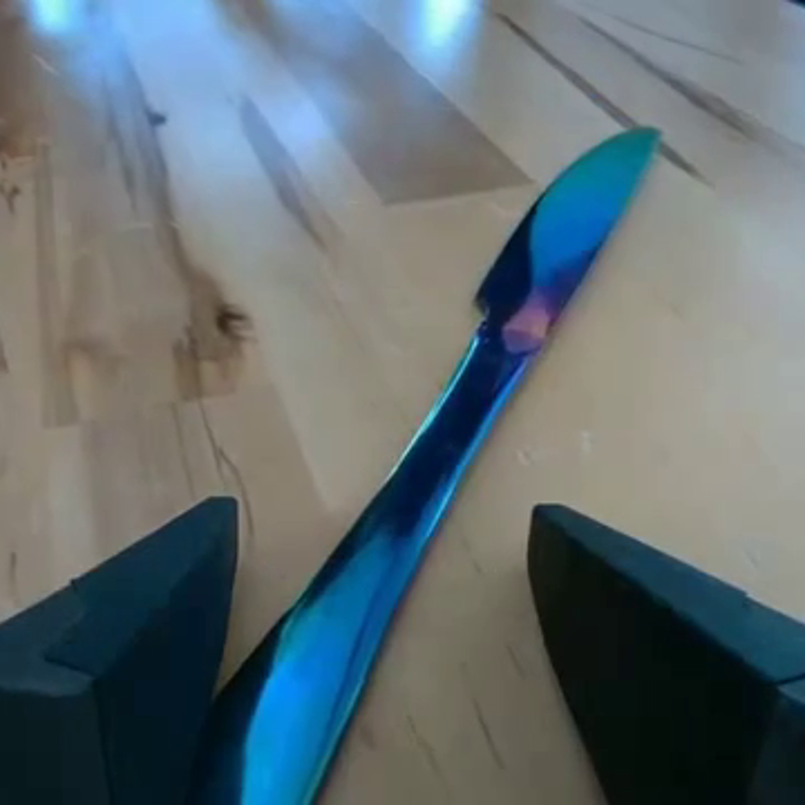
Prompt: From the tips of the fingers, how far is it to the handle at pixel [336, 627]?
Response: My estimate: 15mm.

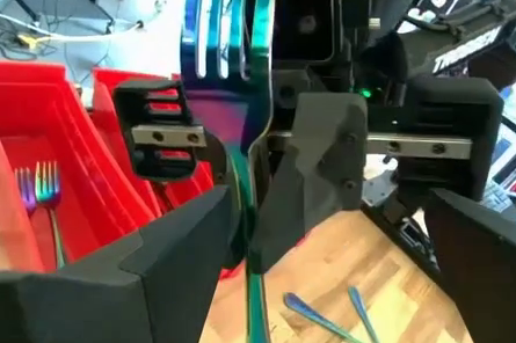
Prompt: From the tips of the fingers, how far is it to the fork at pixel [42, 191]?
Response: My estimate: 424mm.

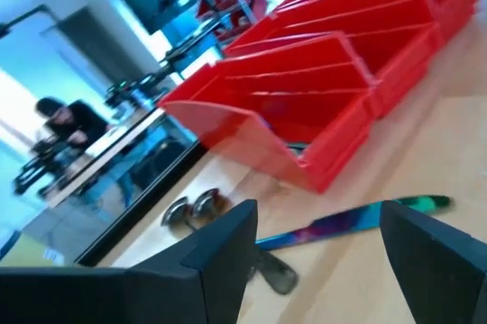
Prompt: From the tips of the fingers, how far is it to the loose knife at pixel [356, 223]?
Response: My estimate: 121mm.

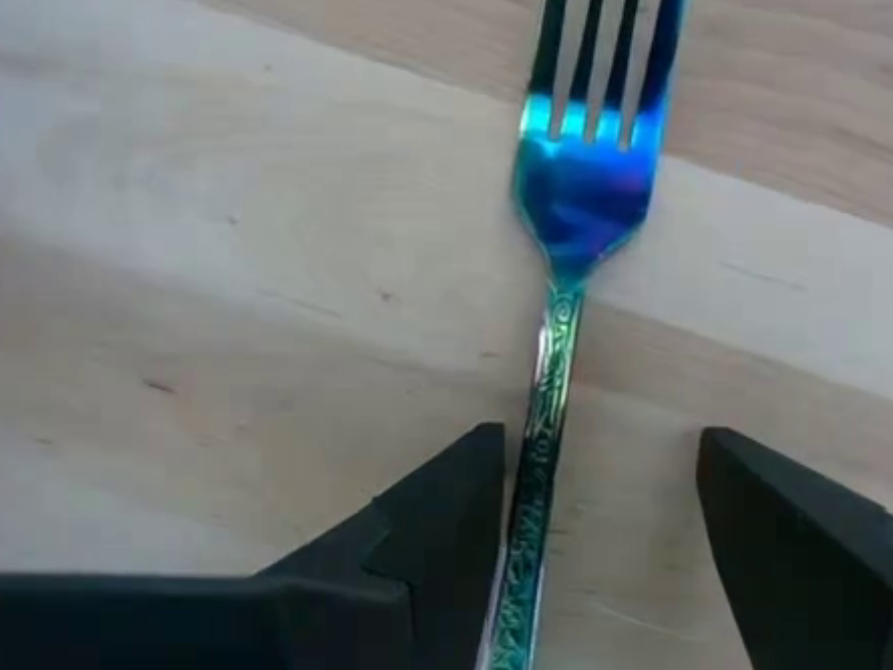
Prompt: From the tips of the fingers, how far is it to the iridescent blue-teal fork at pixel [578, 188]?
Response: My estimate: 45mm.

